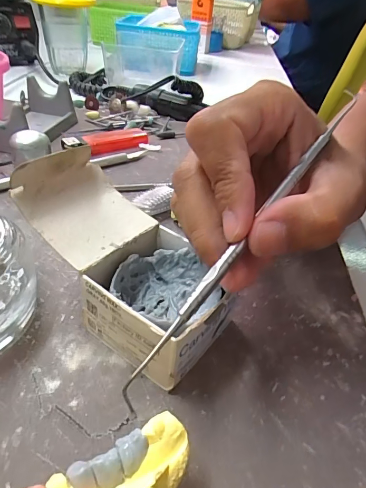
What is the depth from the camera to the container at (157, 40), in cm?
59.8
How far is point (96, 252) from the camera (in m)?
0.142
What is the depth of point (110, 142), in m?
0.331
